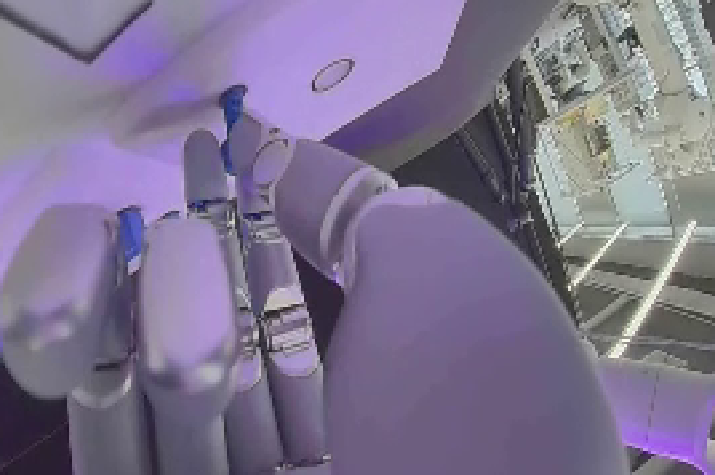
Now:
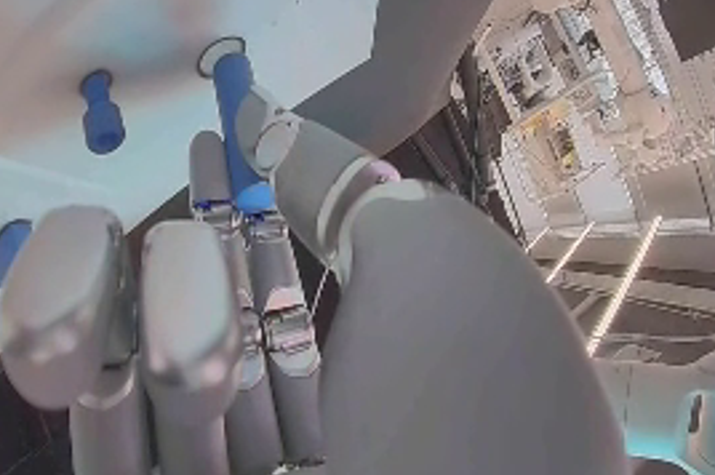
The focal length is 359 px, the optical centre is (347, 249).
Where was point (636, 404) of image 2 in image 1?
[659, 408]
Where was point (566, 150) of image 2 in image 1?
[603, 148]
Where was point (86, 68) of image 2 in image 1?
[228, 81]
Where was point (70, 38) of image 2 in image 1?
[224, 57]
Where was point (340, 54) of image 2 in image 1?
[417, 67]
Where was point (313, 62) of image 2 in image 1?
[395, 74]
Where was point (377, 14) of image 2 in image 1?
[453, 35]
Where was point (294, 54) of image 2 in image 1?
[383, 69]
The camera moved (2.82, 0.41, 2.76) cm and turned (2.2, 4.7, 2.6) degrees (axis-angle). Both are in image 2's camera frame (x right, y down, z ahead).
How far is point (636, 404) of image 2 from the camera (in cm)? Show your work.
Match in image 1: (659, 408)
Lens distortion: too large to triangulate
Depth by eye ≈ 31.4 cm
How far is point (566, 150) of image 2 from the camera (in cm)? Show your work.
Match in image 1: (603, 148)
Lens distortion: too large to triangulate
Depth by eye ≈ 300.1 cm
